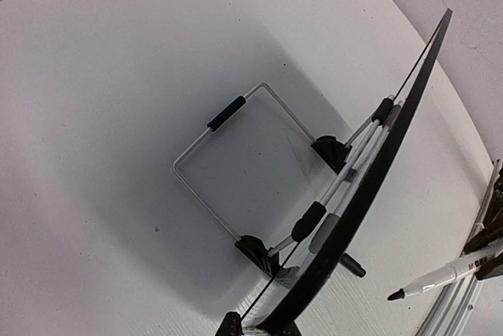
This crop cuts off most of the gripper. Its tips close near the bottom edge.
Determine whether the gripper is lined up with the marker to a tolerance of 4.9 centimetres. No
